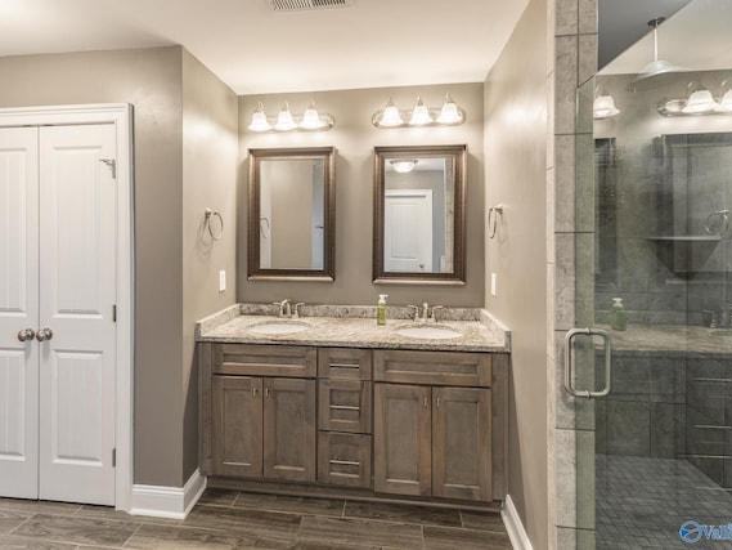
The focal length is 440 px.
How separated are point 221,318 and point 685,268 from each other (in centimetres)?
239

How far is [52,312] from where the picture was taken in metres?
2.36

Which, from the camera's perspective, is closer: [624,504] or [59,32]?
[624,504]

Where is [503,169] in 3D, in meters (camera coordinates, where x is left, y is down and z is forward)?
(-0.75, -0.58, 2.44)

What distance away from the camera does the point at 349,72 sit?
108 inches

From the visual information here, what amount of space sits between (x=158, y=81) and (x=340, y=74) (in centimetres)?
108

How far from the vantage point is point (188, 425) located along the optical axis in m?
2.39

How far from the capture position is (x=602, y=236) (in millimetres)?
1640

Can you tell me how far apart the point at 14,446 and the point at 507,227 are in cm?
300

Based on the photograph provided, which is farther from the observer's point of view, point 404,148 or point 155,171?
point 404,148

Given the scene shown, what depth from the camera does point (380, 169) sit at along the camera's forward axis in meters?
3.01

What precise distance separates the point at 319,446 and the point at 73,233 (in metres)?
1.79

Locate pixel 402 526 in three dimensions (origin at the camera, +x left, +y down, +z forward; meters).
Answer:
(-0.19, 1.31, 2.29)

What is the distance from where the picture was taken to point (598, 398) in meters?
1.65

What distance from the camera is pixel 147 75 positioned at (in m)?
2.29

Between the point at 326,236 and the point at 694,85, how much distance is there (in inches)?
84.0

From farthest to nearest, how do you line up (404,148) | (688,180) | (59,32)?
(404,148), (59,32), (688,180)

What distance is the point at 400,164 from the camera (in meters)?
3.01

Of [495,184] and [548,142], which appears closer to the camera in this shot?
[548,142]

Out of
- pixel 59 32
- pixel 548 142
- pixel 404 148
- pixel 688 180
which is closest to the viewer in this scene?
pixel 688 180

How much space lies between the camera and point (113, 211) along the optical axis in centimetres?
230

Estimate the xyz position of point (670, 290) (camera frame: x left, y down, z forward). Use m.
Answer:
(-1.02, 0.05, 1.51)

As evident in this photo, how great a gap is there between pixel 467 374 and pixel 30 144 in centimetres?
270
